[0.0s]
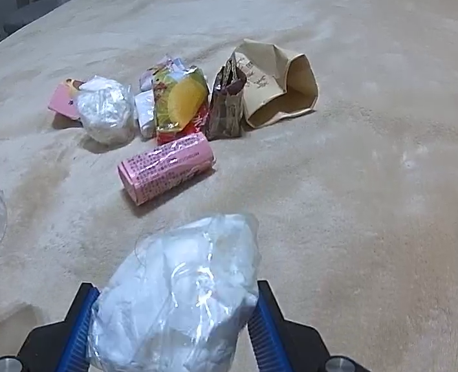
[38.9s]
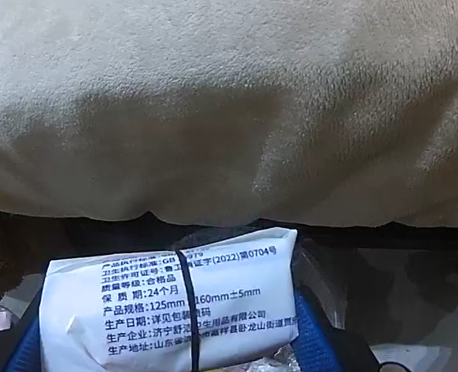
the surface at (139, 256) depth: 10.7 cm
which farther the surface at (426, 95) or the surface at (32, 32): the surface at (32, 32)
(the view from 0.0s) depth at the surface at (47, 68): 52.1 cm
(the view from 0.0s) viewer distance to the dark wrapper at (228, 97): 31.1 cm
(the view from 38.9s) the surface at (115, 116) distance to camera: 18.5 cm
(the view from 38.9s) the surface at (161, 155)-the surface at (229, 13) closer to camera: the surface at (229, 13)
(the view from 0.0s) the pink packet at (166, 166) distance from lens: 26.5 cm
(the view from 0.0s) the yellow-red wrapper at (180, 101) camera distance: 32.6 cm
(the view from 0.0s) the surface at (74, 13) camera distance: 80.9 cm
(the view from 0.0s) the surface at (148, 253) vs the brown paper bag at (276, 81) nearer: the surface at (148, 253)
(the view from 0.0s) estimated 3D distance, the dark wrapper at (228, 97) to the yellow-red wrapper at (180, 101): 4.2 cm
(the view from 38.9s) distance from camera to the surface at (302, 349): 10.2 cm
